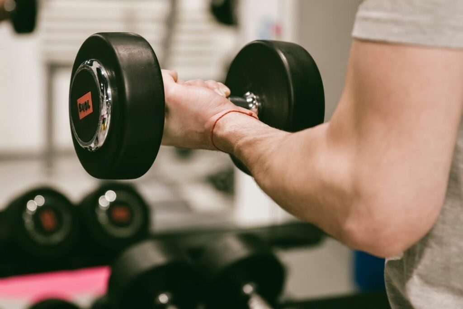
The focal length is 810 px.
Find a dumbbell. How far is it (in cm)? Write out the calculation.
Position in the image: (139, 99)
Edges: (69, 110), (321, 78)
Size in the image = sqrt((321 - 69)^2 + (110 - 78)^2) = 254 px
Physical size: about 27.3 cm
Depth = focal length * physical size / size in the image = 810 * 27.3 / 254 = 87.1 cm
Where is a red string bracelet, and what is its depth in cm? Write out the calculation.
Position in the image: (223, 115)
Edges: (210, 135), (250, 111)
Size in the image = sqrt((250 - 210)^2 + (135 - 111)^2) = 47 px
Physical size: about 5.1 cm
Depth = focal length * physical size / size in the image = 810 * 5.1 / 47 = 87.9 cm
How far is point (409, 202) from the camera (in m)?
0.68
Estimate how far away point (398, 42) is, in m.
0.66
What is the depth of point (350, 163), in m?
0.69
